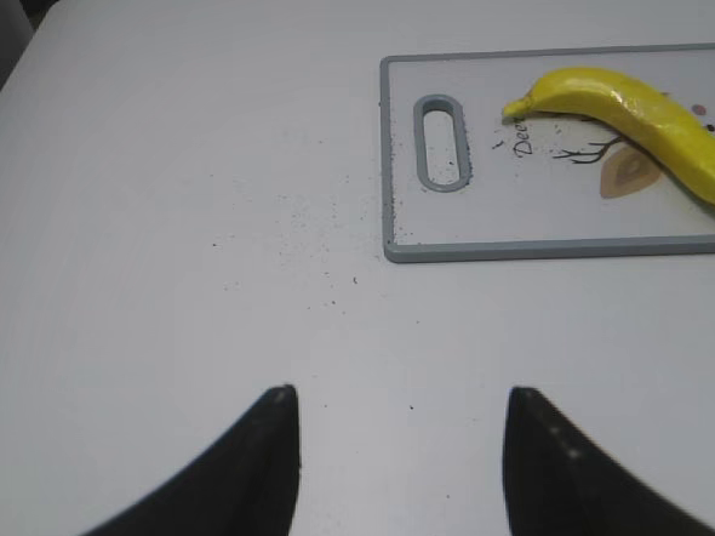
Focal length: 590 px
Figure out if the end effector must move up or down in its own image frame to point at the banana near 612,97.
up
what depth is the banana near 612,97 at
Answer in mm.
450 mm
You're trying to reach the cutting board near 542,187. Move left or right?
right
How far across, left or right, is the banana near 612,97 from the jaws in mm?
162 mm to the right
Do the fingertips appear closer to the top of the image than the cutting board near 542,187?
no
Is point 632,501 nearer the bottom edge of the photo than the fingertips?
yes
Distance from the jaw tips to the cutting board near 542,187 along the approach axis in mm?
334 mm
